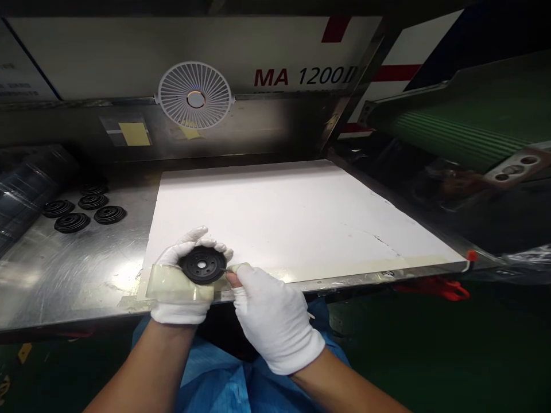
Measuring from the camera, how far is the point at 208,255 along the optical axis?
0.816 ft

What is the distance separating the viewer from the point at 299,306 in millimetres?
229

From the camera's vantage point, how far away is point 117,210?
0.320 m

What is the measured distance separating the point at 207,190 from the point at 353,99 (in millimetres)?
538

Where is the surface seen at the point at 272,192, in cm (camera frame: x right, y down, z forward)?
(-1.2, -4.8, 49.4)

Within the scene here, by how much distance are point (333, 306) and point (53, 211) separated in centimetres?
121.3

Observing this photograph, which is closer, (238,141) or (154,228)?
(154,228)

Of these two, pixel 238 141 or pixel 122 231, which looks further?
pixel 238 141

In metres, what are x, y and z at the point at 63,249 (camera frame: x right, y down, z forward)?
(-0.398, 0.111, 0.246)

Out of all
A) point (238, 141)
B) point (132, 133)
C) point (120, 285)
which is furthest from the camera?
point (238, 141)

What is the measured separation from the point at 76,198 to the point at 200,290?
1.468ft

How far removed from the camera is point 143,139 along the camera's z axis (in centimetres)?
44.5

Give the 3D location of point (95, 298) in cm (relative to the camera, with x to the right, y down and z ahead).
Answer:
(-26.9, 18.9, 21.1)

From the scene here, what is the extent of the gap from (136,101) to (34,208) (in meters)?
0.436

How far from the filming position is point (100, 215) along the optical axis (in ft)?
0.997

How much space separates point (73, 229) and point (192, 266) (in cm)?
30.6

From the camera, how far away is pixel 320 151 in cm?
74.8

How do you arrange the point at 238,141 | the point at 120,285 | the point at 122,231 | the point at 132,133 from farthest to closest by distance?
the point at 238,141
the point at 132,133
the point at 122,231
the point at 120,285

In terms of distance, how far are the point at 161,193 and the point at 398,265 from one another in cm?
52.8

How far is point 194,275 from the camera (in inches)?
8.76

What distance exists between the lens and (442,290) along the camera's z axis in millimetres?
473

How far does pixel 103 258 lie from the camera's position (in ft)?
0.836

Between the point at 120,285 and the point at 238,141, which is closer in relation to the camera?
the point at 120,285
